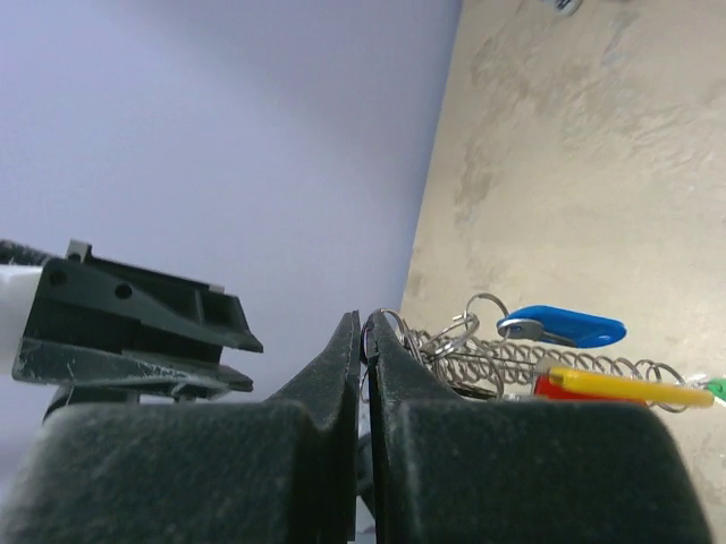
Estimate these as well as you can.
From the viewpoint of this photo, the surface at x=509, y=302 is fifty-three centimetres away.
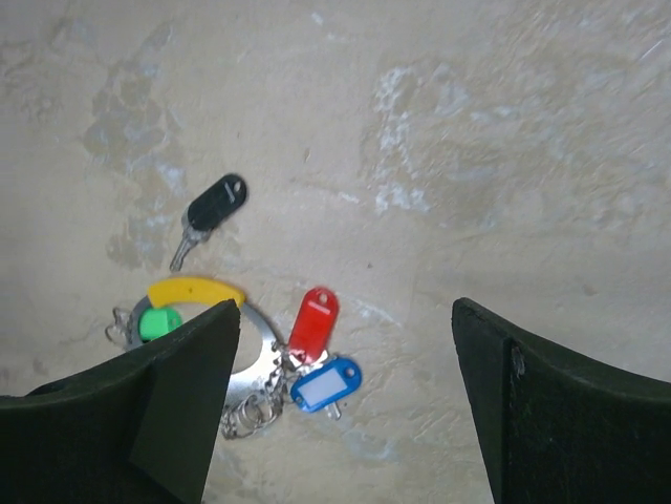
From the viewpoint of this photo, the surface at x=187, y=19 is twenty-six centimetres away.
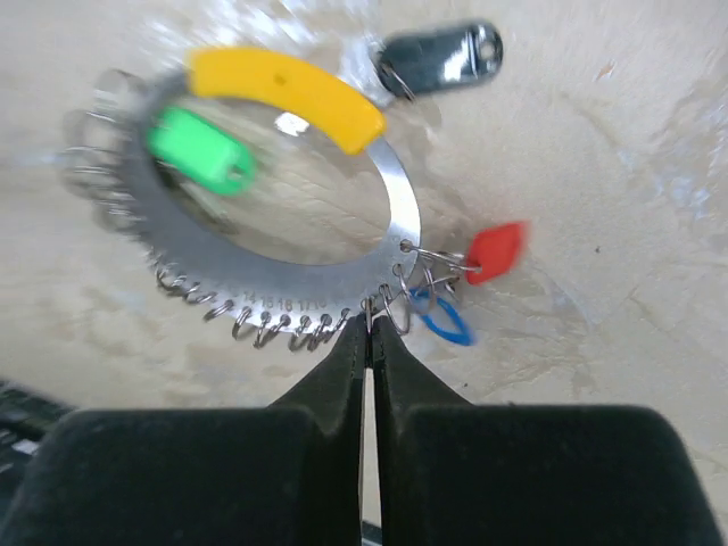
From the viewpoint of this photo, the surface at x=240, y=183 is eighteen centimetres away.
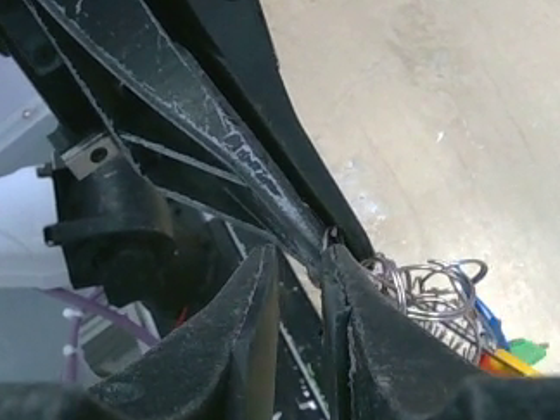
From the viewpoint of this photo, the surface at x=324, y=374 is forty-six centimetres away.
